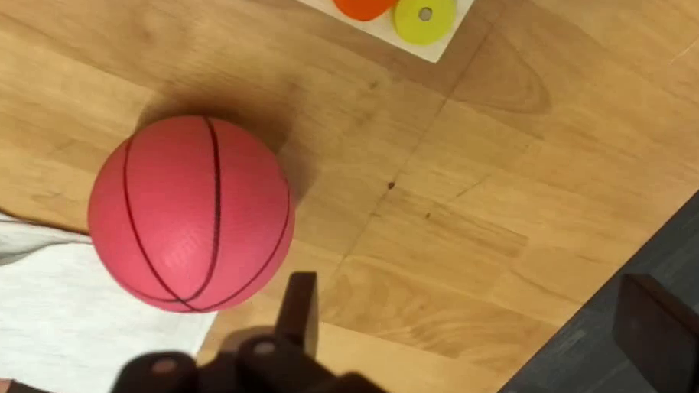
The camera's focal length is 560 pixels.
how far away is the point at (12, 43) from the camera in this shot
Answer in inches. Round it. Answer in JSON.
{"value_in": 13}
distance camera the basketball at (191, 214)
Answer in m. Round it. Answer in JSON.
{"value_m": 0.30}
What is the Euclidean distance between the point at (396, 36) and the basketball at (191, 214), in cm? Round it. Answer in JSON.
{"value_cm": 16}
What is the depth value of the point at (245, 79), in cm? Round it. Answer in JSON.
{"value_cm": 36}
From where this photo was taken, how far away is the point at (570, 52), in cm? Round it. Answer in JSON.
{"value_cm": 37}
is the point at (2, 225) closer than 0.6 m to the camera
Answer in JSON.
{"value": true}
